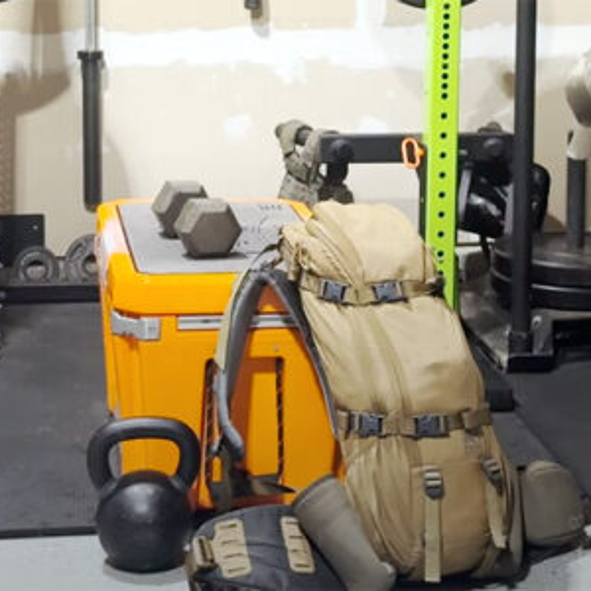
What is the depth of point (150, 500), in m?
3.383
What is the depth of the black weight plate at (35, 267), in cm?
531.2
